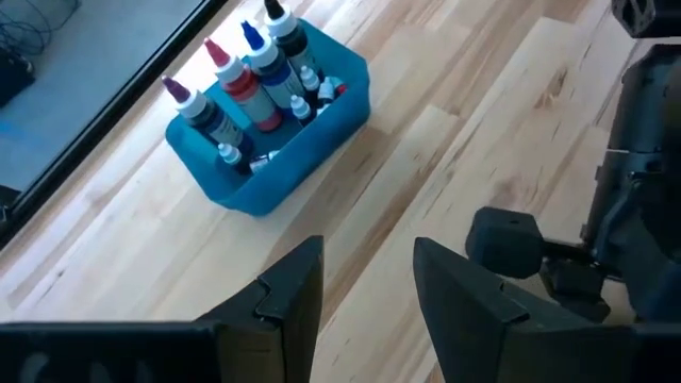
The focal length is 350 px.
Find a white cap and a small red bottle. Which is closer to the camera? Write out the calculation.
White cap: pixel (299, 105), depth ~ 34.8 cm
Small red bottle: pixel (235, 75), depth ~ 31.5 cm
Depths: 31.5 < 34.8
Answer: small red bottle
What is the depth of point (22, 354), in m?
0.034
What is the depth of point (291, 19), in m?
0.318
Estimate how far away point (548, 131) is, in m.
0.307
